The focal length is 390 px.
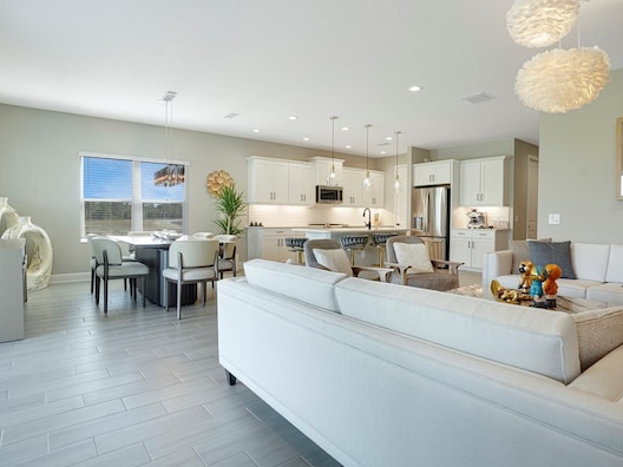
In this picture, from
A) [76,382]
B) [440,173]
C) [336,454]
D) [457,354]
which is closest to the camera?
[457,354]

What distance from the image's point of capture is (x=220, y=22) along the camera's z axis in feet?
11.0

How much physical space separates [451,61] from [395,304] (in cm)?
353

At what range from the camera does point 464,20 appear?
3196 mm

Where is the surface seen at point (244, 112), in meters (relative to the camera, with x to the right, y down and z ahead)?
(-1.06, -1.94, 6.23)

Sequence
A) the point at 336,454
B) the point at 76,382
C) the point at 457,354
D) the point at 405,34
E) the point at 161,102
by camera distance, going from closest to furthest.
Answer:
the point at 457,354 → the point at 336,454 → the point at 76,382 → the point at 405,34 → the point at 161,102

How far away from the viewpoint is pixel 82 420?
2.24 metres

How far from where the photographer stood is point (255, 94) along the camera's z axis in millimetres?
5311

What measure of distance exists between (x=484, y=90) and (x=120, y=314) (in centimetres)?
529

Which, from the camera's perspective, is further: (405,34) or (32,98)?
(32,98)

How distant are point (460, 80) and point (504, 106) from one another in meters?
1.47

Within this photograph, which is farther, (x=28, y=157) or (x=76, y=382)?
(x=28, y=157)

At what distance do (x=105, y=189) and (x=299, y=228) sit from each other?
3765 millimetres

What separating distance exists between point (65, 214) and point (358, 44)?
18.2ft

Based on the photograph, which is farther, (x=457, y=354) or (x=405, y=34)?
(x=405, y=34)

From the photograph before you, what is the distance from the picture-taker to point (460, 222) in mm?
8765

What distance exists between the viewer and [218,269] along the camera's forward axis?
4979 millimetres

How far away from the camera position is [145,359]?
3.17m

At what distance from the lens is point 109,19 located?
3.33 metres

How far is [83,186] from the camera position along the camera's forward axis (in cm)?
673

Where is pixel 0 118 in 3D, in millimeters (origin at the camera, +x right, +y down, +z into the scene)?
(-4706, -1746, 6042)

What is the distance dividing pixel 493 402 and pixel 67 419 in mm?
2316

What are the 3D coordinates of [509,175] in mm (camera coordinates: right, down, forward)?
(4137, -1222, 7905)
